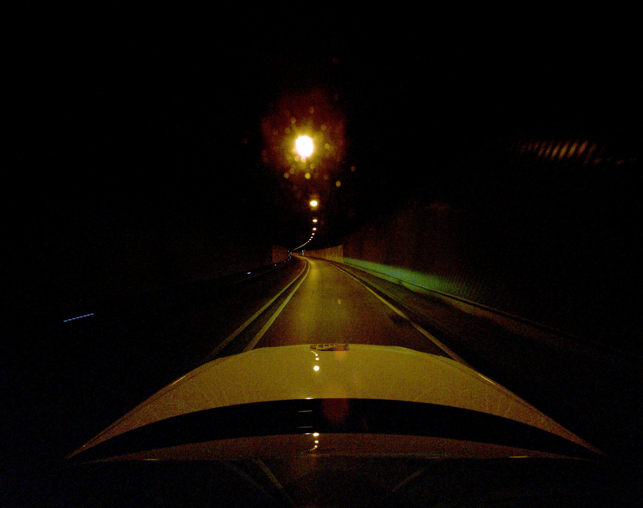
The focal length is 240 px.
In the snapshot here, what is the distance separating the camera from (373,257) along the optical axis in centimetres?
1567

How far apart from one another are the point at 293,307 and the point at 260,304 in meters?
1.15

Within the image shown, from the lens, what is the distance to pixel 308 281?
13226mm

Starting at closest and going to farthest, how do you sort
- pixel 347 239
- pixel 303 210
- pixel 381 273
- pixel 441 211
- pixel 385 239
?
pixel 441 211 → pixel 385 239 → pixel 381 273 → pixel 303 210 → pixel 347 239

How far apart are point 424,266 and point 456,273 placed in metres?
1.86

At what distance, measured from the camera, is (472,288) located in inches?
206

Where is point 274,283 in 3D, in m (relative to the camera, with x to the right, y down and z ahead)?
(-2.69, 1.58, 12.69)

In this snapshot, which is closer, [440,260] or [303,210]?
[440,260]

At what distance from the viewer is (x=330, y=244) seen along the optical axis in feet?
164

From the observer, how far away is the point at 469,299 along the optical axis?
5.37 metres

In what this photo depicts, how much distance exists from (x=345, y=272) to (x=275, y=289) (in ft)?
31.7

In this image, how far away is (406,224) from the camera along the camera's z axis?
955 centimetres

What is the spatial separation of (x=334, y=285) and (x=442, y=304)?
18.3 feet

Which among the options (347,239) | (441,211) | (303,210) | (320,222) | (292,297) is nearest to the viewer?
(441,211)

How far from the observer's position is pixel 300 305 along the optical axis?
7065mm

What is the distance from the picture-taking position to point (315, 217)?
21425mm

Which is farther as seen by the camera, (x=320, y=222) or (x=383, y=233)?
(x=320, y=222)

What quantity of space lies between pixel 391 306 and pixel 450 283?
1.62m

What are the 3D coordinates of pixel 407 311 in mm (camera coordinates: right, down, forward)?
(2083, 1470, 6112)

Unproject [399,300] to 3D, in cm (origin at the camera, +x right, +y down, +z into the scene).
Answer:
(225, 146, 741)

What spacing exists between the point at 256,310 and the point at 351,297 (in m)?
3.29

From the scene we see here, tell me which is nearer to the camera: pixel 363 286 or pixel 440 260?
pixel 440 260

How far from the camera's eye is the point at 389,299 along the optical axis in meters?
7.93
